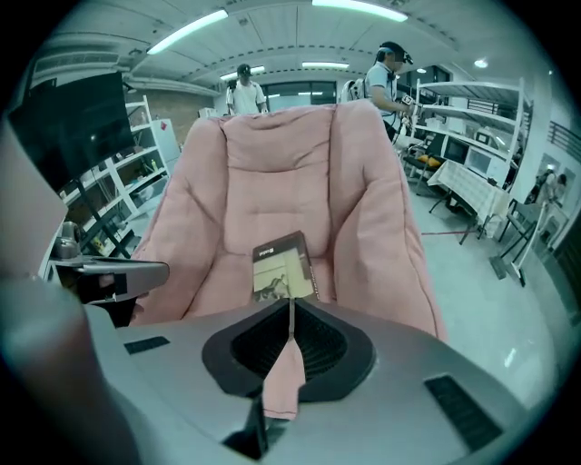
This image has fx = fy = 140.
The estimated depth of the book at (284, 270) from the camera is 0.333 m.
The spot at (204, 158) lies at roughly 0.361 m from the camera.
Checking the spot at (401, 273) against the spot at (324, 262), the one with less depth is the spot at (401, 273).
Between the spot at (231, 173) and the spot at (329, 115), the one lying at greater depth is the spot at (231, 173).
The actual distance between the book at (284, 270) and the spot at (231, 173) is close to 0.359 m.
